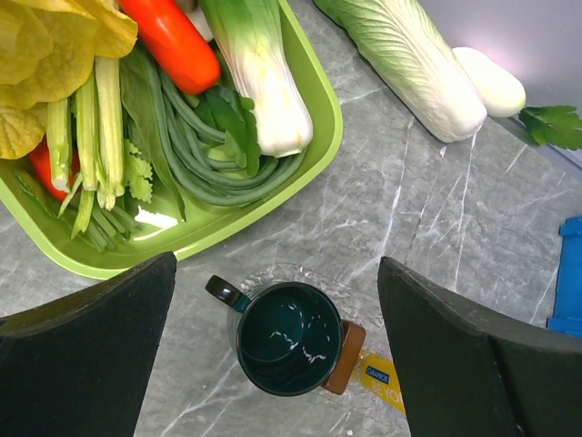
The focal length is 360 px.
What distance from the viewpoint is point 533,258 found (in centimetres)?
49.0

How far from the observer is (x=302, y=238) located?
0.391 meters

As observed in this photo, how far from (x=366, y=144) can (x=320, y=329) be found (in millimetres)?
229

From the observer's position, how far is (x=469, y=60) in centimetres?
46.4

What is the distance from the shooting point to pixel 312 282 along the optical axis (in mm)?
387

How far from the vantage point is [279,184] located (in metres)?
0.344

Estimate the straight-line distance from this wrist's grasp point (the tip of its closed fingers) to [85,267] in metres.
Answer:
0.176

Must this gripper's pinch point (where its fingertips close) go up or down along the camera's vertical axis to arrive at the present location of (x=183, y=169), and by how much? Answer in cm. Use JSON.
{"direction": "up", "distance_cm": 6.6}

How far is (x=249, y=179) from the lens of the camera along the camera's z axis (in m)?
0.341

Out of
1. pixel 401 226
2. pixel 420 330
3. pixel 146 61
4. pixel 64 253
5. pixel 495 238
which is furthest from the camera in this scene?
pixel 495 238

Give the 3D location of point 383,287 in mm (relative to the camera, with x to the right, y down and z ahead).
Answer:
(37, 26, 139)

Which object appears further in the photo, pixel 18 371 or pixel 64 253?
pixel 64 253

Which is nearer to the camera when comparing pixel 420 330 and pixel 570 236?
pixel 420 330

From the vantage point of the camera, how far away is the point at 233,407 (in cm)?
34.6

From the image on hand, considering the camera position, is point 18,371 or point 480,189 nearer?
point 18,371

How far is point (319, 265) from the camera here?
39.3 cm

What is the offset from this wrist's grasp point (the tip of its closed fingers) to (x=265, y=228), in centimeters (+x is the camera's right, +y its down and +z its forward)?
(-1.9, -0.9, 23.1)

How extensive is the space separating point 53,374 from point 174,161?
0.884 feet

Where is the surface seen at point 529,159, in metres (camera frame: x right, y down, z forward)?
(0.350, -0.089, 0.514)

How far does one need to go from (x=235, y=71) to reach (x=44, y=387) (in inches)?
11.72

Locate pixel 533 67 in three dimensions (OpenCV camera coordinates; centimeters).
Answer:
(31.7, -19.9, 45.8)

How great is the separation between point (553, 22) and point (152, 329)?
516mm

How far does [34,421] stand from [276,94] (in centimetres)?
28.9

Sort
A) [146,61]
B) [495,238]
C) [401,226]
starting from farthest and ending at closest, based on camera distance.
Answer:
[495,238] > [401,226] > [146,61]

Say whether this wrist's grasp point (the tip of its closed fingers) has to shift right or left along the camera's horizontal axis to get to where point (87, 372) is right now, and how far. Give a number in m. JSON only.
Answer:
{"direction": "left", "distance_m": 0.044}

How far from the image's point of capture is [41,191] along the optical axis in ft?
0.933

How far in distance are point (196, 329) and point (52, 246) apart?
0.152m
